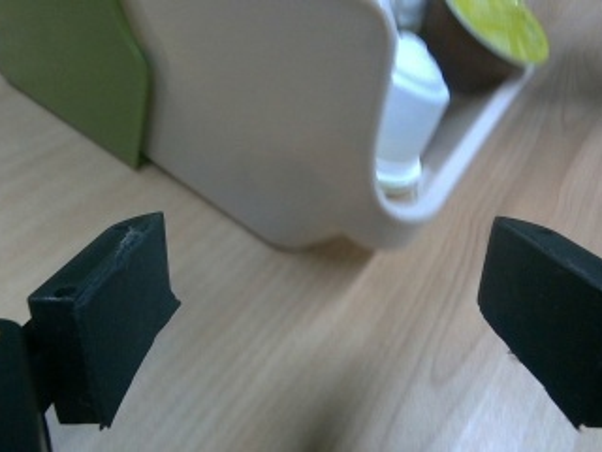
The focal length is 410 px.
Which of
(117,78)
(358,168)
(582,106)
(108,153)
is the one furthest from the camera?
(582,106)

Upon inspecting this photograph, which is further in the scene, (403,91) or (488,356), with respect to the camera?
(488,356)

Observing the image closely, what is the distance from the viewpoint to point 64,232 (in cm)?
17.4

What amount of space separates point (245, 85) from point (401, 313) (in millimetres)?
104

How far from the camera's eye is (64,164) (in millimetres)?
198

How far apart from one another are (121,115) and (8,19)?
0.074m

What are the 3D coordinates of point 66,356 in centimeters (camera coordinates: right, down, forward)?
(-3.8, 2.1, 6.5)

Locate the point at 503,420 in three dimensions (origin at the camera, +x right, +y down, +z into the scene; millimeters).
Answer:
(69, 67, 141)

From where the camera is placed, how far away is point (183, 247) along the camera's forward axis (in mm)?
174

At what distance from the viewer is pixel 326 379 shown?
145 millimetres

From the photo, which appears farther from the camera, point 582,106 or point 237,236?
point 582,106

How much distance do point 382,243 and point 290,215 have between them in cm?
3.7

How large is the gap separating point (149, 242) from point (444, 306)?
124 mm

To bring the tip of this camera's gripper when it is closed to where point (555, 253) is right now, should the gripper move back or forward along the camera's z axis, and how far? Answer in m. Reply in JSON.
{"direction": "back", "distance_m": 0.041}

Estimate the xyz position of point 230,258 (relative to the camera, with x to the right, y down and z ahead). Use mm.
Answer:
(-30, 14, 173)

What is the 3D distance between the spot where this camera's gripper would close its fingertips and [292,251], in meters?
0.064

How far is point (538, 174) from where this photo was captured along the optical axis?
0.719ft

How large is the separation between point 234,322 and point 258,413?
0.034 m

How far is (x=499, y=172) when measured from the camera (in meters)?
0.219

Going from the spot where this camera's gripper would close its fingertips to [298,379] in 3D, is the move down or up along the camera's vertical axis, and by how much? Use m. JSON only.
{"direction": "down", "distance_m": 0.047}

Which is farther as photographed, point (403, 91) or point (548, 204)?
point (548, 204)

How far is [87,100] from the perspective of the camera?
0.584 feet

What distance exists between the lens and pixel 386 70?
0.087 metres

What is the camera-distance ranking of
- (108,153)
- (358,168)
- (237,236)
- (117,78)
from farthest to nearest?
(108,153) > (237,236) > (117,78) > (358,168)

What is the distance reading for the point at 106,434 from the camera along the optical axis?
0.421 ft

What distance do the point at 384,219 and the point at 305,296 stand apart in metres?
0.058

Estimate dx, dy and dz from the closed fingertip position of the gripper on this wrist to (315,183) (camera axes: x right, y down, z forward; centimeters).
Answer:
(-0.2, -2.1, 1.5)
